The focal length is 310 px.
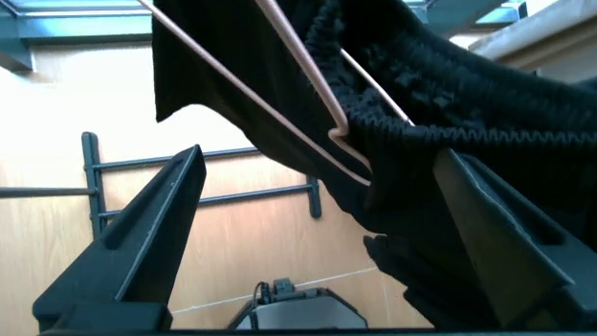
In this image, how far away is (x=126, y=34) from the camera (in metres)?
1.065

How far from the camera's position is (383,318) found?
1.239m

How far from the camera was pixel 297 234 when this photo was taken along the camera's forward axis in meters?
1.197

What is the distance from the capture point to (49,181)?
1.019 meters

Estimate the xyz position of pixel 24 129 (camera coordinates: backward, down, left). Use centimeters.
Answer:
(-101.6, -12.7, 91.2)

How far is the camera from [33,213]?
1.003 metres

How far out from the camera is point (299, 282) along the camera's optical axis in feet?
3.880

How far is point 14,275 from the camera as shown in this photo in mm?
976

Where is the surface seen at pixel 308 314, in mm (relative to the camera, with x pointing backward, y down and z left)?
(-952, 451, -31)

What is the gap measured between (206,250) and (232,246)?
92 millimetres

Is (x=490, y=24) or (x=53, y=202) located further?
(x=490, y=24)

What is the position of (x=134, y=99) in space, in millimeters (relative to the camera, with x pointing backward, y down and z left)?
(-1104, -248, 590)

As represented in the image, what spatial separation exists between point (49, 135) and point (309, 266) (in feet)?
3.355

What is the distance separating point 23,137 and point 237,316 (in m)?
0.917

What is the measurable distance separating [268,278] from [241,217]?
24.8 centimetres

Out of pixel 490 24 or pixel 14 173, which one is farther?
pixel 490 24

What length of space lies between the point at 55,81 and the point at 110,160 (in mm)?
325

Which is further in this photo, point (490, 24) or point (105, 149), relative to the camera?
point (490, 24)

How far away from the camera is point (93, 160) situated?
1036mm

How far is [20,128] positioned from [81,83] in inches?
9.42

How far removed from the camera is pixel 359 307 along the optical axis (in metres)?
1.224
